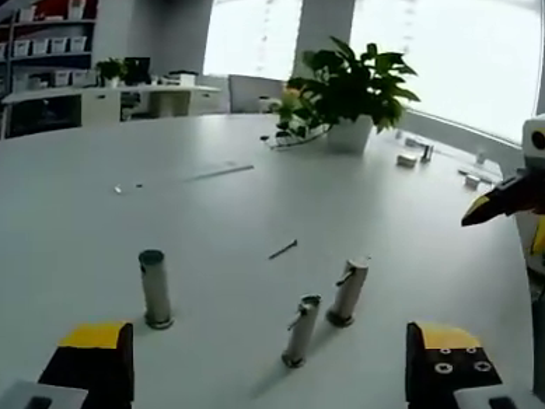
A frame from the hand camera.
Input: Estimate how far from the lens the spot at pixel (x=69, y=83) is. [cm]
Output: Roughly 371.1 cm.
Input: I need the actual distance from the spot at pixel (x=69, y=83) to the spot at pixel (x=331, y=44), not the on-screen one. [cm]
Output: They're about 410.2 cm apart.
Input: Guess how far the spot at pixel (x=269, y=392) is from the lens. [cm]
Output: 17.5 cm, roughly.
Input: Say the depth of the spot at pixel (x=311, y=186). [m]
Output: It's 0.562 m away.
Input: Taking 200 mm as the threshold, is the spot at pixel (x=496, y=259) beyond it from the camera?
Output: Yes.
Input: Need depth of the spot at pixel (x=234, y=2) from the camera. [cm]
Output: The camera is 334.6 cm from the spot at pixel (x=234, y=2).
